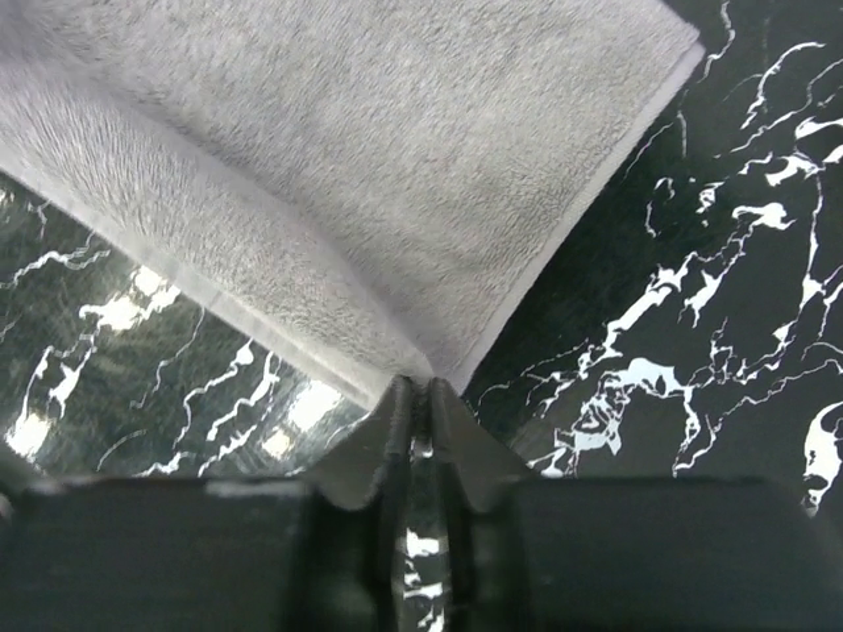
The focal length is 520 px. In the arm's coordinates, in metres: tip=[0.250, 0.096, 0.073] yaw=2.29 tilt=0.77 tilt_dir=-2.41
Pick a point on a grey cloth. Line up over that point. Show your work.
Grey cloth: at (356, 177)
Where the gripper would land: (420, 388)
Error right in the picture ≈ -0.023 m
Error up in the picture ≈ 0.067 m
Picture right, in the arm's axes = (cos(yaw), sin(yaw)) = (cos(2.29), sin(2.29)) = (-0.659, 0.752)
Picture up, in the arm's axes = (-sin(yaw), cos(yaw)) = (-0.752, -0.659)
Move = error right × picture right + error up × picture up = -0.023 × (-0.659, 0.752) + 0.067 × (-0.752, -0.659) = (-0.035, -0.061) m
Goal = tip + move = (0.250, 0.096) + (-0.035, -0.061) = (0.215, 0.035) m
Distance to move = √((-0.035)² + (-0.061)²) = 0.070 m
Lined up to begin with (within 0.02 m)? 0.070 ≥ 0.02, so no
